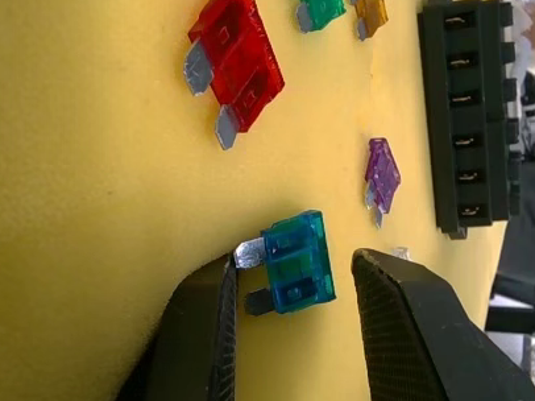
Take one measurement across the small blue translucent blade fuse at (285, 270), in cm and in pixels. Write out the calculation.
Actual size ≈ 1.6 cm
Endpoints: (275, 224), (295, 310)
Size in pixels = √((295 - 275)² + (310 - 224)²) = 88 px
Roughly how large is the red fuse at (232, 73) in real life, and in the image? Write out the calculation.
Actual size ≈ 2.1 cm
Endpoints: (207, 2), (251, 125)
Size in pixels = √((251 - 207)² + (125 - 2)²) = 131 px
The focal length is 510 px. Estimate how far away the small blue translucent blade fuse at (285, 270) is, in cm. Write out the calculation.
Distance = focal length × actual size / size in pixels = 510 × 1.6 / 88 = 9.3 cm
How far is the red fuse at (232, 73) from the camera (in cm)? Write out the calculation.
Distance = focal length × actual size / size in pixels = 510 × 2.1 / 131 = 8.2 cm
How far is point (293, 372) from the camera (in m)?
0.102
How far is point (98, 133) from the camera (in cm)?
6.4
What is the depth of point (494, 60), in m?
0.206
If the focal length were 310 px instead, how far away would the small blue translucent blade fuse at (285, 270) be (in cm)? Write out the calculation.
Distance = focal length × actual size / size in pixels = 310 × 1.6 / 88 = 5.6 cm
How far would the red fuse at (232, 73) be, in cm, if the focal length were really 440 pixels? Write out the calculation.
Distance = focal length × actual size / size in pixels = 440 × 2.1 / 131 = 7.1 cm
